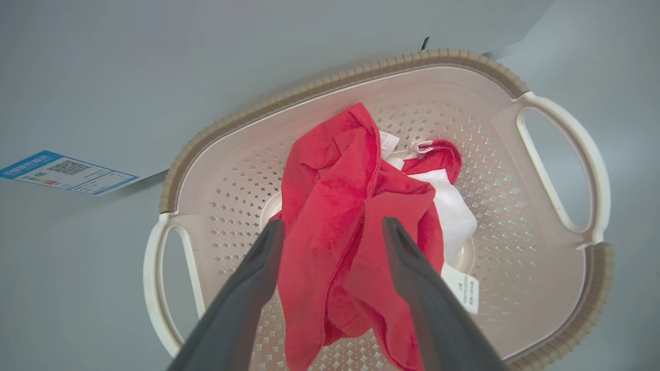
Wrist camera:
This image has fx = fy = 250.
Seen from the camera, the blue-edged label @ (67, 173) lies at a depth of 240mm.
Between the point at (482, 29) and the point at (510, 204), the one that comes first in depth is the point at (510, 204).
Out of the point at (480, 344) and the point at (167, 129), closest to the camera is the point at (480, 344).
